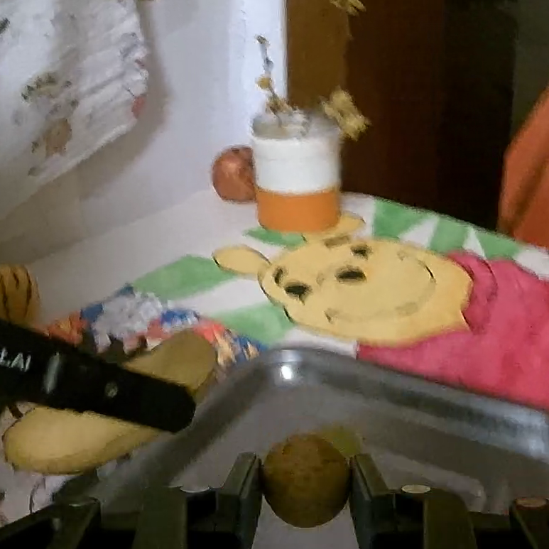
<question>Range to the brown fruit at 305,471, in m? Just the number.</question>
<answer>0.127</answer>
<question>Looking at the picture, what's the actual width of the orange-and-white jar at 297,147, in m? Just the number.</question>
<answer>0.077</answer>
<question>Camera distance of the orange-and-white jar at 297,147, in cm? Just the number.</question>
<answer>43.3</answer>
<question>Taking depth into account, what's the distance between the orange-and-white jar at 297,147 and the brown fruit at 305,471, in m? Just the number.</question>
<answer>0.363</answer>
